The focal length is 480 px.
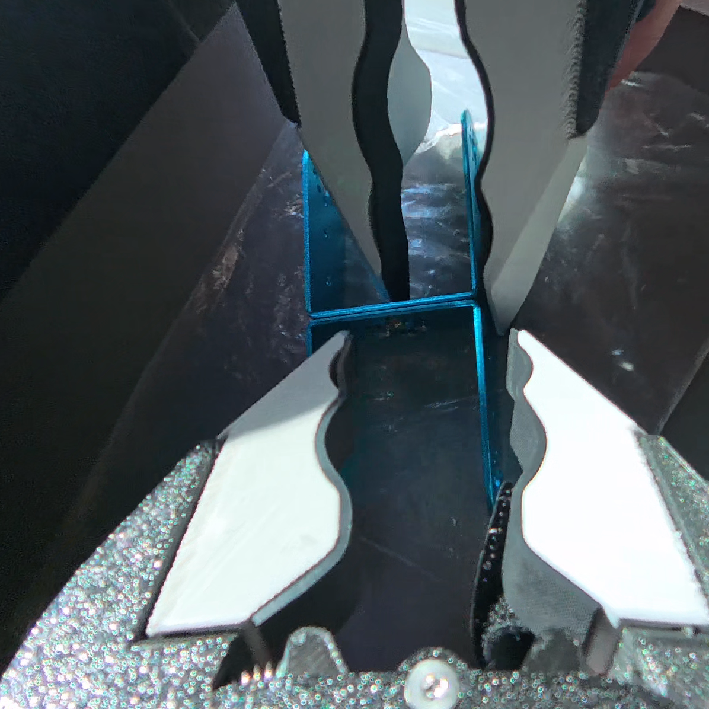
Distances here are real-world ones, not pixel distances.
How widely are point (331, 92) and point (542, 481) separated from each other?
0.11 metres

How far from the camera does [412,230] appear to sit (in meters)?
0.17

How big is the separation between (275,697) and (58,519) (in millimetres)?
206

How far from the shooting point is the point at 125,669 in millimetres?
61

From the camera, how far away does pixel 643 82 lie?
145 millimetres

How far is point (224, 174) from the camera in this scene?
217 mm

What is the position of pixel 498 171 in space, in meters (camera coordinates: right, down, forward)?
(0.036, -0.044, 0.112)

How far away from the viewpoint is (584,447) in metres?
0.08

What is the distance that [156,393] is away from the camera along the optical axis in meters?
0.21

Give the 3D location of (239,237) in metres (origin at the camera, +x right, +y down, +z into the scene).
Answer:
(-0.042, -0.047, 0.208)

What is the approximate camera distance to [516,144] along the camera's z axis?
10.7cm

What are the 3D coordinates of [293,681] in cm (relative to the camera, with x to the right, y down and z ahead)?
(-0.6, 3.6, 5.2)

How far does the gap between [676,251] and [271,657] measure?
5.85 inches

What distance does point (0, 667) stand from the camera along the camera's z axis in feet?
0.72

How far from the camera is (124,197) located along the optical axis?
23.9cm

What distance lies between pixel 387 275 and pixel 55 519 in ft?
0.58
